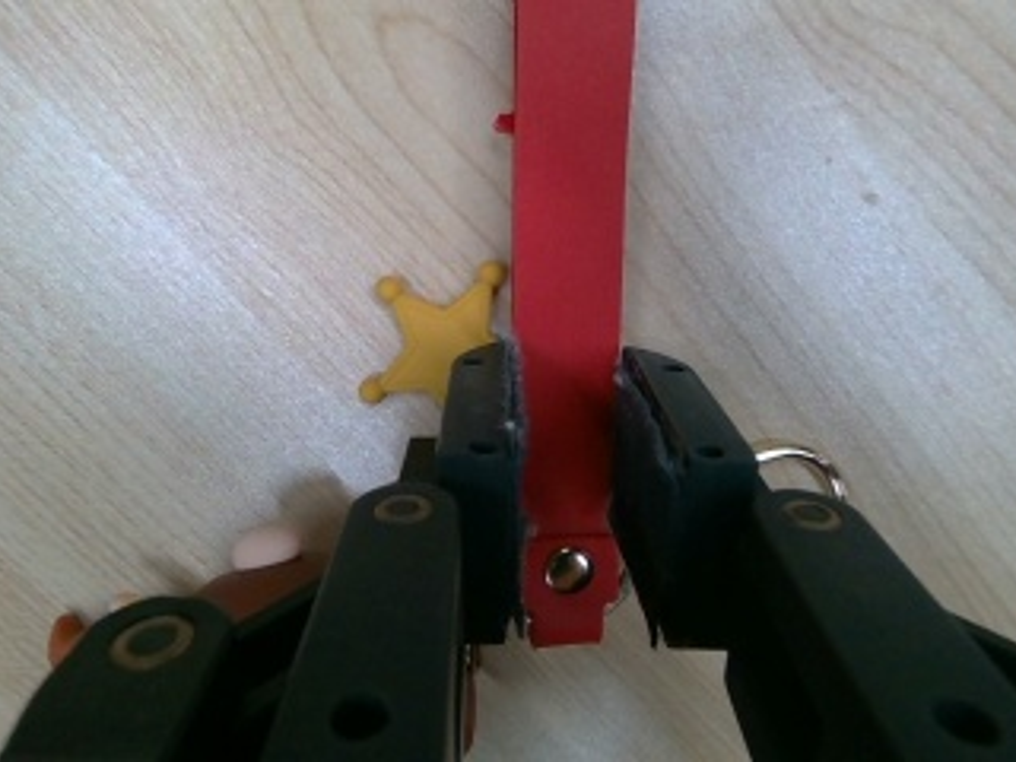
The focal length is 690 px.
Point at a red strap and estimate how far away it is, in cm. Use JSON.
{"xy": [573, 33], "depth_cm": 8.1}
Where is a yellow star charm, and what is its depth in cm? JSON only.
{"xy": [442, 331], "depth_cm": 11.0}
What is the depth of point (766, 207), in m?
0.109
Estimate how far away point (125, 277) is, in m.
0.109
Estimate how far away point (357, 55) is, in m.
0.105
